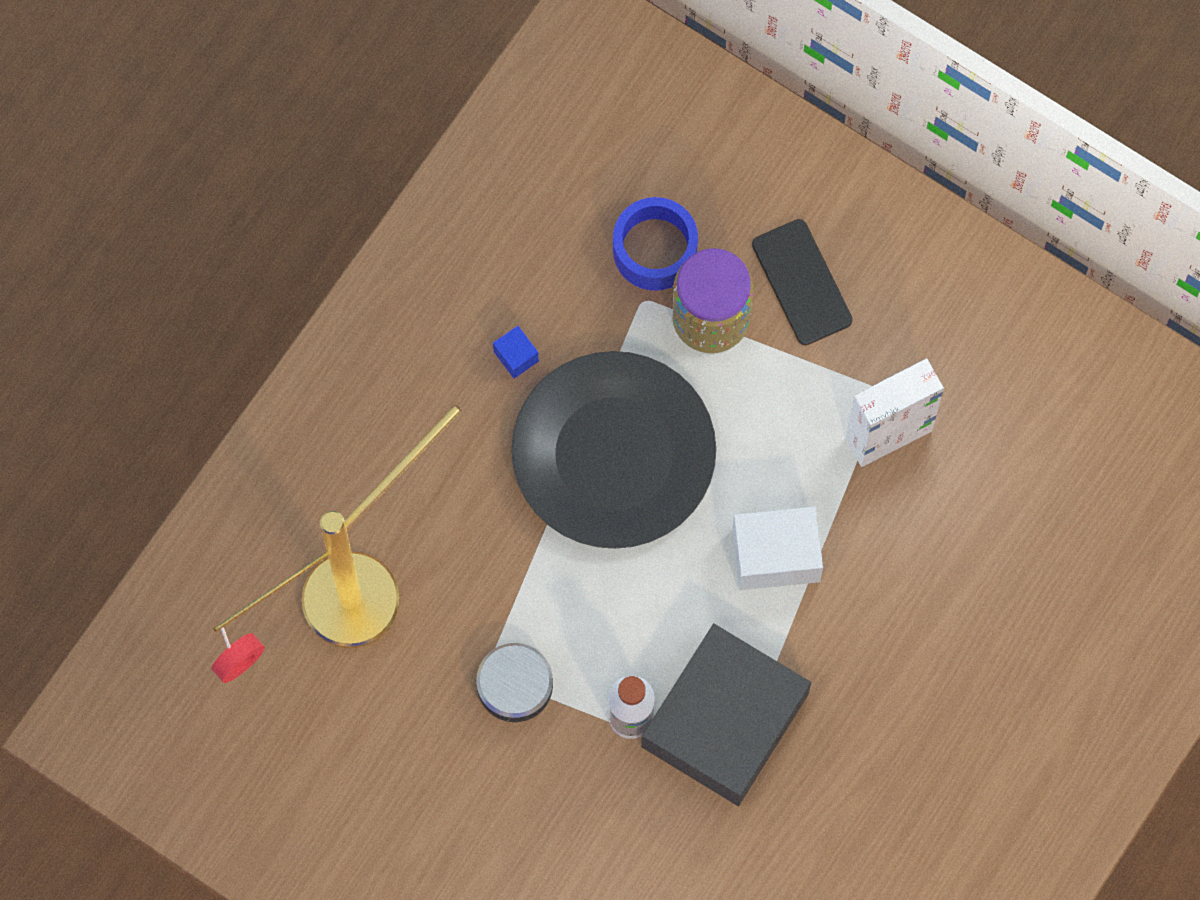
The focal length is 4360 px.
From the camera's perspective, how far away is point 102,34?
5.779m

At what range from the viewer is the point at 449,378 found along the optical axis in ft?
16.343

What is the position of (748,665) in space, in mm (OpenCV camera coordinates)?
(164, 238, 4825)

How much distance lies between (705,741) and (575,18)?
0.888m

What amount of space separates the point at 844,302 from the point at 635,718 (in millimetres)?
569

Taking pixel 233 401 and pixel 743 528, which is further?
pixel 233 401

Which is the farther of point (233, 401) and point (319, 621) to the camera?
point (233, 401)

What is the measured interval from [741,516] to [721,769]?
287 millimetres

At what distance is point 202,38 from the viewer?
5777 mm

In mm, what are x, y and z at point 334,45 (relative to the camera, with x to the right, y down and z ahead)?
(-351, -535, 5774)

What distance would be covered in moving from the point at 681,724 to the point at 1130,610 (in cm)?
53.1

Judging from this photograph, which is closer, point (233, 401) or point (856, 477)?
point (856, 477)

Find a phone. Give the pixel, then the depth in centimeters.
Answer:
[802, 282], 500.3 centimeters

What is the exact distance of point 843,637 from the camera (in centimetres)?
490.1

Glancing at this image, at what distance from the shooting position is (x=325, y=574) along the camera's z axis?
193.15 inches

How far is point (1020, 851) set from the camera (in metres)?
4.836

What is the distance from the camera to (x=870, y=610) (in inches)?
193.27

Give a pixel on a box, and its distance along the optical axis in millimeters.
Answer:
(725,714), 4811 millimeters

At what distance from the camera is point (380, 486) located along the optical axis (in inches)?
181.26
